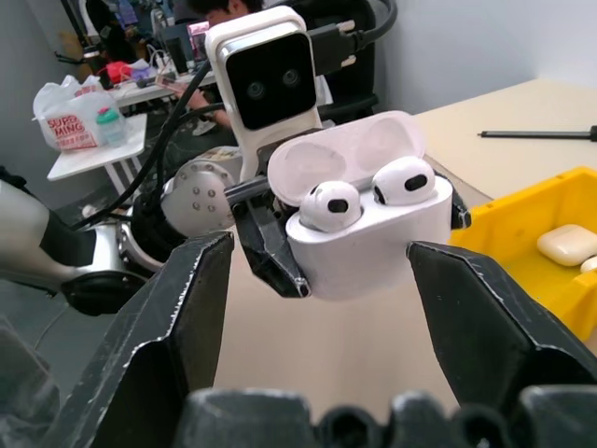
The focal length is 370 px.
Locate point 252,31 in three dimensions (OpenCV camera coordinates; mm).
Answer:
(-18, -86, 165)

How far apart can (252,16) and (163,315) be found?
0.155 m

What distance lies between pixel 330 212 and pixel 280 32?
0.098 metres

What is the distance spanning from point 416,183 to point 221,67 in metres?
0.101

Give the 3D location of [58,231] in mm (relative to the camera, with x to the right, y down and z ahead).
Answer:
(-185, 7, 288)

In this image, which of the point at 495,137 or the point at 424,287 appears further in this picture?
the point at 495,137

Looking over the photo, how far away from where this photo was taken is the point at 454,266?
0.079 metres

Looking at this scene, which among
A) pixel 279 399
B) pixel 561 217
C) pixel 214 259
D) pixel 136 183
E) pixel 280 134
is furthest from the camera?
pixel 561 217

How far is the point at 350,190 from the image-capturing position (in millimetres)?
110

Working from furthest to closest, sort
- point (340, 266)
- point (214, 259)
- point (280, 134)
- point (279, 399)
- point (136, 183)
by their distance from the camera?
point (136, 183) → point (280, 134) → point (340, 266) → point (214, 259) → point (279, 399)

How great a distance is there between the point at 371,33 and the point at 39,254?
27.6 centimetres

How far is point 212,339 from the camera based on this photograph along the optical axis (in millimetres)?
76

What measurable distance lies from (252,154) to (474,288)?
137 mm

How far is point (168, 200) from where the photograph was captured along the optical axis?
0.925ft

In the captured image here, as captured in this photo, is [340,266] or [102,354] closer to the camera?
[102,354]

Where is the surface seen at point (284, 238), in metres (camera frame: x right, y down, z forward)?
(-0.004, 0.006, 0.140)

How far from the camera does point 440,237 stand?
0.399ft

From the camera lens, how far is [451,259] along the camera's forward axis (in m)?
0.081

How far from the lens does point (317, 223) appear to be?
113 mm

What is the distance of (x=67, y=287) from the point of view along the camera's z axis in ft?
0.966

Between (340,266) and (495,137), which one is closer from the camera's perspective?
(340,266)

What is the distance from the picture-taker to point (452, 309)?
0.259 feet

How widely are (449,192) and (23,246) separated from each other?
286mm
